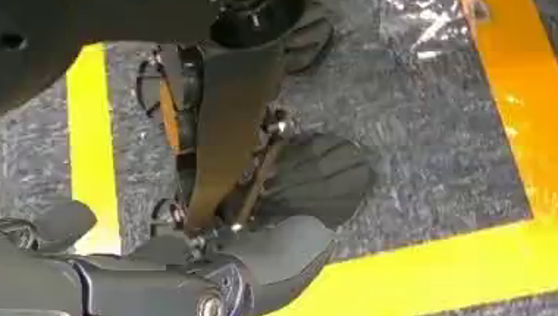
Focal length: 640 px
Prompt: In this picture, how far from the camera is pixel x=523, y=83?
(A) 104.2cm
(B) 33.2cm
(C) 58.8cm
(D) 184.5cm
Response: C

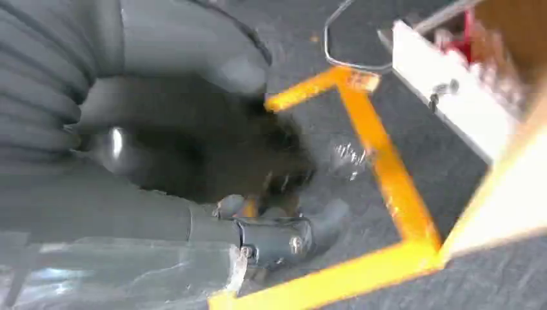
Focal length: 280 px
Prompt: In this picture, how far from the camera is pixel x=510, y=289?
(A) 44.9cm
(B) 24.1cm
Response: A

